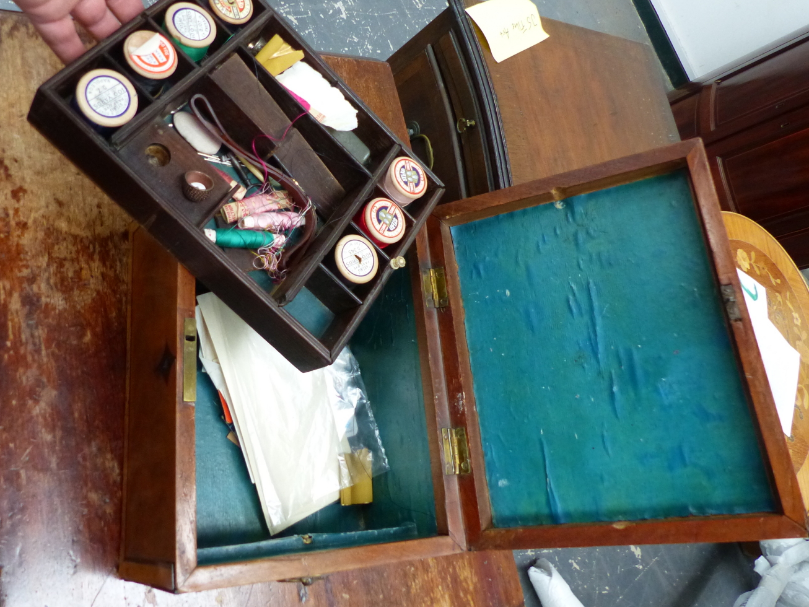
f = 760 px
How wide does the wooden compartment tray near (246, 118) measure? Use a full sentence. The width of the wooden compartment tray near (246, 118) is 5.4 in.
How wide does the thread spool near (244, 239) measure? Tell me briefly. The width of the thread spool near (244, 239) is 0.4 in.
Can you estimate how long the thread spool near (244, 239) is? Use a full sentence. In the real world, the longest dimension of the thread spool near (244, 239) is about 1.8 in.
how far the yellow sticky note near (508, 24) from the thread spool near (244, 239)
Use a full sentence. Taking depth into account, the yellow sticky note near (508, 24) and the thread spool near (244, 239) are 14.3 in apart.
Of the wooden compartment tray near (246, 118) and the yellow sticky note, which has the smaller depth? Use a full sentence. Comparing the wooden compartment tray near (246, 118) with the yellow sticky note, the nearer to the camera is the wooden compartment tray.
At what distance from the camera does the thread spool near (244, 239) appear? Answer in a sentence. The distance between the camera and the thread spool near (244, 239) comes out to 16.8 in.
